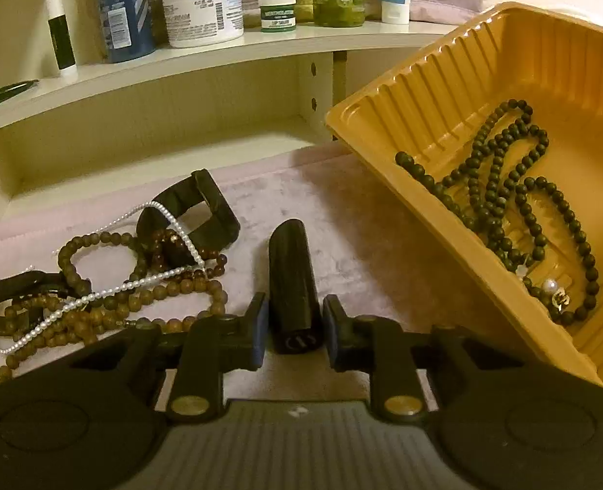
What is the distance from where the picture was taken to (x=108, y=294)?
162 millimetres

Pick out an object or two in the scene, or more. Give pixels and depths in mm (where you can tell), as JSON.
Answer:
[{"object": "dark bead necklace", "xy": [502, 192]}, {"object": "cream shelf", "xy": [210, 51], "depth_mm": 215}, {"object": "black lipstick tube", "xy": [295, 290], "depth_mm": 156}, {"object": "yellow plastic tray", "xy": [409, 65], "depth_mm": 231}, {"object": "pearl string", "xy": [109, 292]}]

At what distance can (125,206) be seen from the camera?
9.31 inches

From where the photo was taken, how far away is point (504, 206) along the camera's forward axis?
0.661ft

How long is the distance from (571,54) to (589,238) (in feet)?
0.483

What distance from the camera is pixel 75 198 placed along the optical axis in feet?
0.870

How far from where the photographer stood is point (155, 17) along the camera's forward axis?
0.751 ft

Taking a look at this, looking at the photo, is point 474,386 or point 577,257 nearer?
point 474,386

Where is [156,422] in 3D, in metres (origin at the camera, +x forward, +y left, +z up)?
(0.056, 0.025, -0.032)

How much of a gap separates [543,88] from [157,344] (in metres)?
0.317

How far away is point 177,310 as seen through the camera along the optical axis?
17.1 cm

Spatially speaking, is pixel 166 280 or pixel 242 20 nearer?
pixel 166 280

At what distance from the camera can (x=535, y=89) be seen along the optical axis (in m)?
0.236

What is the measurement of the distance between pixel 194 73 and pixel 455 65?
8.91 inches

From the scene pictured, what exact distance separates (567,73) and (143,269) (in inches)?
12.86

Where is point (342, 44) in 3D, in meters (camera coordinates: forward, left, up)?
(0.240, -0.031, 0.148)

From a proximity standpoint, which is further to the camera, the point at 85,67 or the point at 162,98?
the point at 162,98

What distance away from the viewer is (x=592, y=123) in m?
0.193
